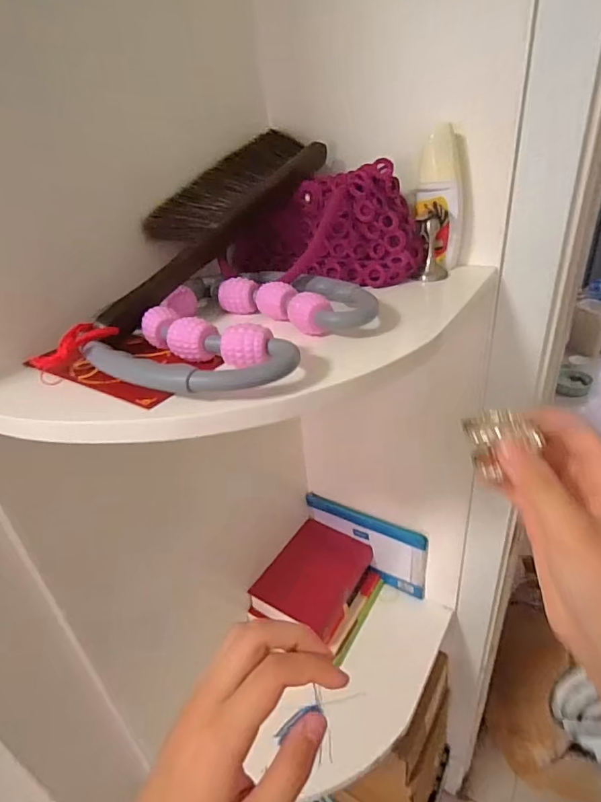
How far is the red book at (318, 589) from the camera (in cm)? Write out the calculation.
Edge pixels: (328, 526), (277, 619)
Actual size across the line of sight: about 20.3 cm
Size in the image = sqrt((328 - 277)^2 + (619 - 526)^2) = 106 px
Focal length: about 460 px
Distance from the camera = focal length * actual size / size in the image = 460 * 20.3 / 106 = 88.1 cm
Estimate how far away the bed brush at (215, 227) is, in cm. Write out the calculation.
Edge pixels: (100, 325), (313, 142)
Actual size across the line of sight: about 30.1 cm
Size in the image = sqrt((313 - 100)^2 + (325 - 142)^2) = 281 px
Distance from the camera = focal length * actual size / size in the image = 460 * 30.1 / 281 = 49.3 cm
